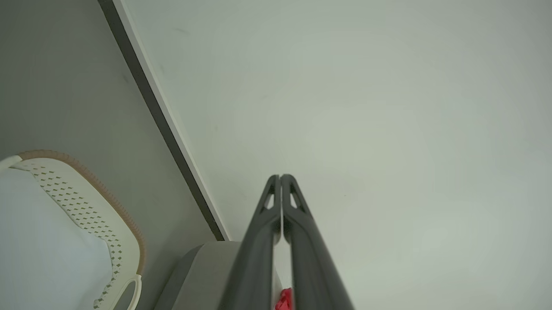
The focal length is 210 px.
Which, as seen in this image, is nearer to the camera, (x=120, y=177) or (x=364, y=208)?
(x=120, y=177)

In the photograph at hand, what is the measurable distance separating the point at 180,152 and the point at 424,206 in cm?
92.4

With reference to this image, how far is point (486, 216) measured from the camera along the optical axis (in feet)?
2.532

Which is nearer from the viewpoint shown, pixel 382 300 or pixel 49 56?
pixel 49 56

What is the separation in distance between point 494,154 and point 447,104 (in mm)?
260

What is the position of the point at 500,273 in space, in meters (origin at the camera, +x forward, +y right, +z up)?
(0.952, 1.097, -0.533)

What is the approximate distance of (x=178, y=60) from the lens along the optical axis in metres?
0.581

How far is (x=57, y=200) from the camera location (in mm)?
355

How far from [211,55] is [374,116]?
19.45 inches

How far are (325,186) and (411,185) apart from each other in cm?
30.1

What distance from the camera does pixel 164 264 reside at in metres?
0.670

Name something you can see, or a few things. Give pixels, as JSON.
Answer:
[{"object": "red scrap", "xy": [284, 299]}]

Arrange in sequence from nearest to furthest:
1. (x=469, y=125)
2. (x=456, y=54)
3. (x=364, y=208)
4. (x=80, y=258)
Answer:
1. (x=80, y=258)
2. (x=456, y=54)
3. (x=469, y=125)
4. (x=364, y=208)

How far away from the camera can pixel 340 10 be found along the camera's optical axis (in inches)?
19.16

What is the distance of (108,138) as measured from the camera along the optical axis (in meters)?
0.525

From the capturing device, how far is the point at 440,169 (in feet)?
2.257

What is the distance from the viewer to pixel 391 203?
783 mm

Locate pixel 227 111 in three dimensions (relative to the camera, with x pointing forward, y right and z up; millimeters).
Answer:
(651, -151, 165)
